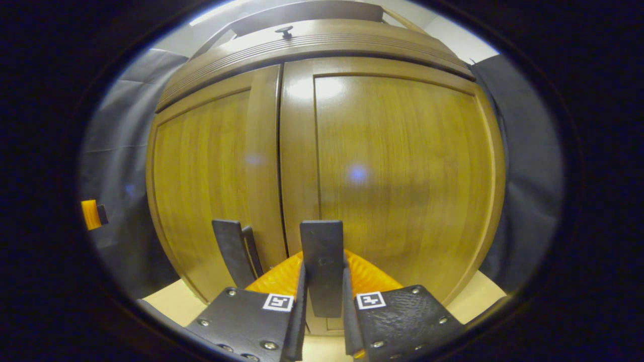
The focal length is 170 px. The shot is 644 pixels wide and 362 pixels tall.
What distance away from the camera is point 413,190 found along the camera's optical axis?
0.13m

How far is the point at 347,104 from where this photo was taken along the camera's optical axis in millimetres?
130

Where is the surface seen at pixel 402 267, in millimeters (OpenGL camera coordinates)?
(86, -102, -138)

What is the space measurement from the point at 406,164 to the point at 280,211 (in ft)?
0.41

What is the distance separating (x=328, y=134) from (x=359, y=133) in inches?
1.09

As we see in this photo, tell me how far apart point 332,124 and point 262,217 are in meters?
0.12

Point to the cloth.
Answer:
[528, 166]

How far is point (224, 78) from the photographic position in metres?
0.13

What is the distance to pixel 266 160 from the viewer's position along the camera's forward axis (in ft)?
0.46

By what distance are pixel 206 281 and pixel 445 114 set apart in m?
0.42

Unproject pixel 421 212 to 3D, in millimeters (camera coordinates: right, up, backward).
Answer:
(95, -31, -133)

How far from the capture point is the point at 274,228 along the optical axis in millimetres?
144

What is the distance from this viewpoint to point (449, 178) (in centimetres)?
12.7

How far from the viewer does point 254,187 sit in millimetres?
143

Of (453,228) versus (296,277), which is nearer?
(296,277)

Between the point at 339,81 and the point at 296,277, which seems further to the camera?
the point at 339,81

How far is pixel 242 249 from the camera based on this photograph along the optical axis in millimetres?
113

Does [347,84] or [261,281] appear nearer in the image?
[261,281]
